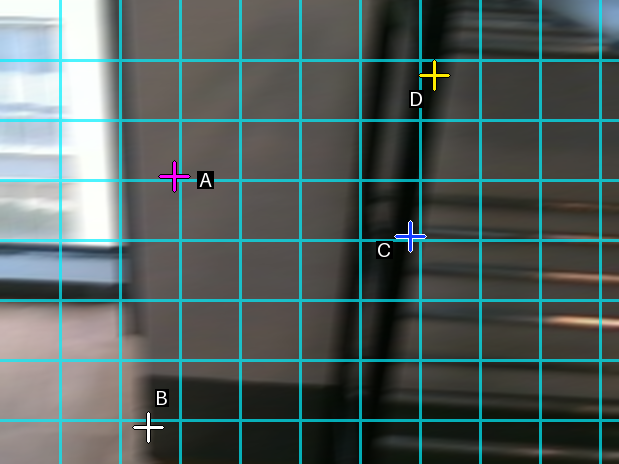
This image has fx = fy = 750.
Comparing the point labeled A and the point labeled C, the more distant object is the point labeled A.
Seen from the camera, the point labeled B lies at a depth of 77.3cm.
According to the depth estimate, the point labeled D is 39.1cm from the camera.
